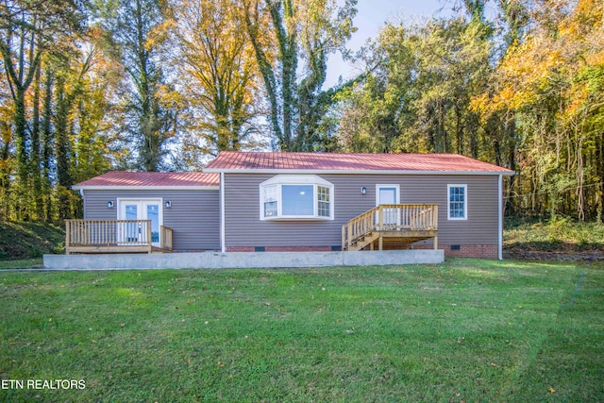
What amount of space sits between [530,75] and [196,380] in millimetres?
9971

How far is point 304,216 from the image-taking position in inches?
411

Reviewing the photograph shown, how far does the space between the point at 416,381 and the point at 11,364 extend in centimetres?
392

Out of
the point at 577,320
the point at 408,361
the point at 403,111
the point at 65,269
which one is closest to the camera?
the point at 408,361

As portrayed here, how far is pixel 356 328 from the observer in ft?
13.8

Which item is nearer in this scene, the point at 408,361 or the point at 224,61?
the point at 408,361

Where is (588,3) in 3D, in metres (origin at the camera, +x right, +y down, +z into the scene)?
(6.05, -4.19, 7.05)

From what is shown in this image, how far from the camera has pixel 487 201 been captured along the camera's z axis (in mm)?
11570

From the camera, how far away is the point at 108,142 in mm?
19188

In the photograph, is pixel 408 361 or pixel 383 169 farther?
pixel 383 169

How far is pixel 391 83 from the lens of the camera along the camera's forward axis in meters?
19.1

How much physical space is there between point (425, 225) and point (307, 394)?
7.65 m

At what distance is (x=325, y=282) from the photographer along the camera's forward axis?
6742 millimetres

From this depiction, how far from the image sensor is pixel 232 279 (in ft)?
22.9

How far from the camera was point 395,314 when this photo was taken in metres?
4.77

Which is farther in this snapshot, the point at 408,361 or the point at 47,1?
the point at 47,1

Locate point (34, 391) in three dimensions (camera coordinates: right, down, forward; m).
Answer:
(-2.31, 1.64, 2.88)

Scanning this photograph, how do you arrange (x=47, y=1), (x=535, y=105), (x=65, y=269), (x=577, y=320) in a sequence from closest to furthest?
(x=577, y=320)
(x=65, y=269)
(x=47, y=1)
(x=535, y=105)

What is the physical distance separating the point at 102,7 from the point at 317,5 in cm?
1215

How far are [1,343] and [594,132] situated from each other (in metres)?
18.2

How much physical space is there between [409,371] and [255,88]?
837 inches

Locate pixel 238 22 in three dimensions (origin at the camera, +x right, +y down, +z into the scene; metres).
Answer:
(-3.90, -10.99, 20.44)

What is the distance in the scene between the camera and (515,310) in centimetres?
505
